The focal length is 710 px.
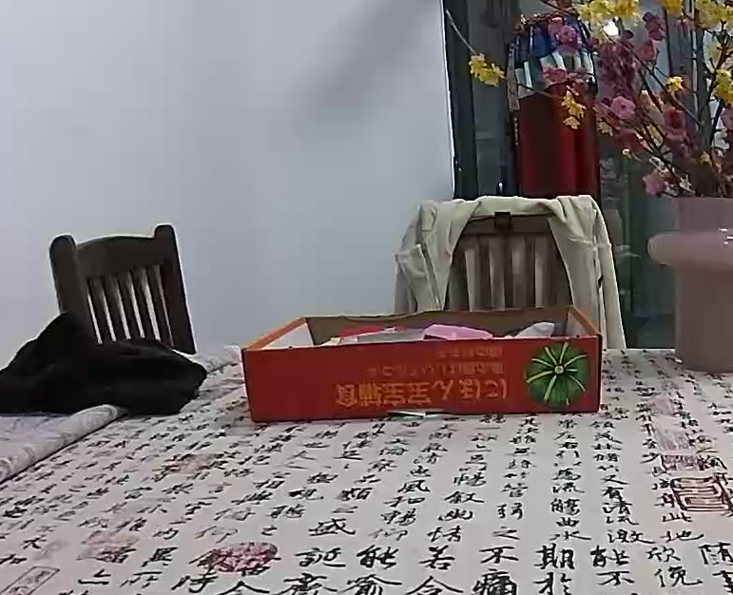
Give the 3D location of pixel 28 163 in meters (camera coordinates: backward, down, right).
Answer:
(-1.127, -0.260, -0.581)

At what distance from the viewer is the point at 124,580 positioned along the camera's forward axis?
34.9 cm

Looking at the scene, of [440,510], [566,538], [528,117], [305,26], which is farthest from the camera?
[305,26]

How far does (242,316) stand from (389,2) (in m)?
1.113

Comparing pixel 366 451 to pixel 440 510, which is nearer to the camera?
pixel 440 510

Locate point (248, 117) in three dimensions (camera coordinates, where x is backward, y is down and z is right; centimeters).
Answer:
(-207.4, -55.3, -35.3)

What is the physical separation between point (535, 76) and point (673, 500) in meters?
1.444

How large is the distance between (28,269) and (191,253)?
59.0 cm

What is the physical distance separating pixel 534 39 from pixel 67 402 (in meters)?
1.380

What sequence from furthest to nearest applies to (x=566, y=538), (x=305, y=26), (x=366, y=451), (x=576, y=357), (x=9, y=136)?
1. (x=305, y=26)
2. (x=9, y=136)
3. (x=576, y=357)
4. (x=366, y=451)
5. (x=566, y=538)

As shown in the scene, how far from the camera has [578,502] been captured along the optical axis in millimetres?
401

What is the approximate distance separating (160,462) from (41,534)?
142mm

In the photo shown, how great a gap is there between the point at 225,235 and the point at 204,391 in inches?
44.05

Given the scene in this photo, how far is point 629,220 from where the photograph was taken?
2403mm

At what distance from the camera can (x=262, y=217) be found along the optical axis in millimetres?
2144

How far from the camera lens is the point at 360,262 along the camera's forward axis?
2212 millimetres

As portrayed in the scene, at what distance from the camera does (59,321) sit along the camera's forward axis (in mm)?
819

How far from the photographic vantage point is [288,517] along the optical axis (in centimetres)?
41.8

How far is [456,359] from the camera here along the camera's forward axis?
607 mm

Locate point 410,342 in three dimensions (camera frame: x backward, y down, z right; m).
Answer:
(-0.612, 0.039, 0.038)

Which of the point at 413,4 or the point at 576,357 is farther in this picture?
the point at 413,4

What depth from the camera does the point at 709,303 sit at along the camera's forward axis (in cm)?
72.8
